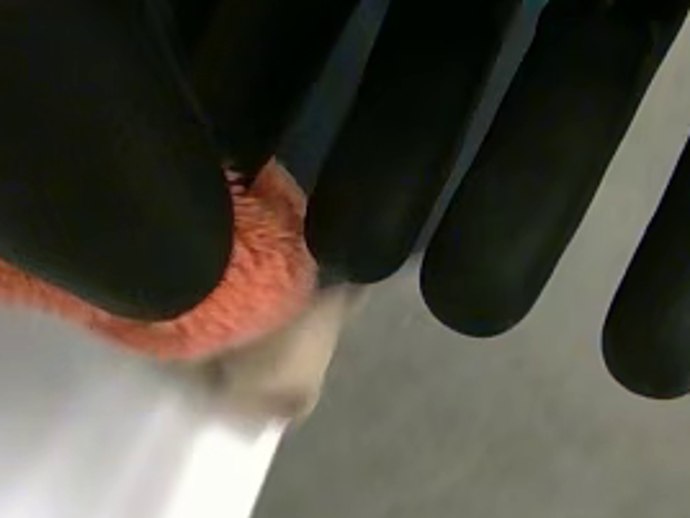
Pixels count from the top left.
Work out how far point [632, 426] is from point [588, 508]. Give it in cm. about 11.2 centimetres
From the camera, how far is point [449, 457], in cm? about 92.4 centimetres
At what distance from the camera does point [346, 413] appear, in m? about 0.922 metres
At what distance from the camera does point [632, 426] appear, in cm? about 85.1 centimetres
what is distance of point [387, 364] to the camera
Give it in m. about 0.880 metres
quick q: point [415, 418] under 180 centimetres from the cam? yep
